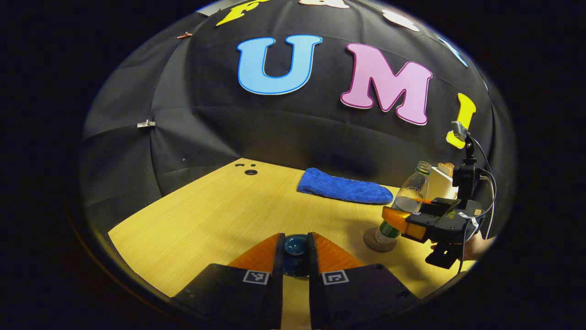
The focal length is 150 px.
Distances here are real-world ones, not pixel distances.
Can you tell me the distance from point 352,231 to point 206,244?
34.2 cm

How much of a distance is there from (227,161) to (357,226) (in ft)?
2.233

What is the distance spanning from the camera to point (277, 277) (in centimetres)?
6.7

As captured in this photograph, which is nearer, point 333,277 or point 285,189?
point 333,277

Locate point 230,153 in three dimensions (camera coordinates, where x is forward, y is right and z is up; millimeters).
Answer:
(697, -325, 95)

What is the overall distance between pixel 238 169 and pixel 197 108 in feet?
1.404

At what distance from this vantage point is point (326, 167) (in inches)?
23.56

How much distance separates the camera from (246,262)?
0.267 ft

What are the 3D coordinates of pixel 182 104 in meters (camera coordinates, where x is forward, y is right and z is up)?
(0.522, -0.570, 0.383)

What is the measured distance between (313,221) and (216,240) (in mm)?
245

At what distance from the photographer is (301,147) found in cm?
57.9

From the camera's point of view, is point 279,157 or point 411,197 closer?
point 411,197

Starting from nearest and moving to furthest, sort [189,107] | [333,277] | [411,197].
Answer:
[333,277] → [411,197] → [189,107]

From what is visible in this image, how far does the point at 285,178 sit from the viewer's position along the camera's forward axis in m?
0.588

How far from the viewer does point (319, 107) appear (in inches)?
18.32

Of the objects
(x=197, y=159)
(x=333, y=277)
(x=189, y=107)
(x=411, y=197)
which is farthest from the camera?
(x=197, y=159)

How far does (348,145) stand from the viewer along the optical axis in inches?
20.41

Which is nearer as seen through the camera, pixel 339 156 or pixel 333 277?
pixel 333 277

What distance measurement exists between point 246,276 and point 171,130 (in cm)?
82.0

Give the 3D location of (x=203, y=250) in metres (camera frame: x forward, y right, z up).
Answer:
(0.207, -0.180, -0.183)

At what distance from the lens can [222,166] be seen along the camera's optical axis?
0.728 meters

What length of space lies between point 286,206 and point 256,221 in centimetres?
10.9

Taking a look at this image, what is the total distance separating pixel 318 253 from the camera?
3.78 inches
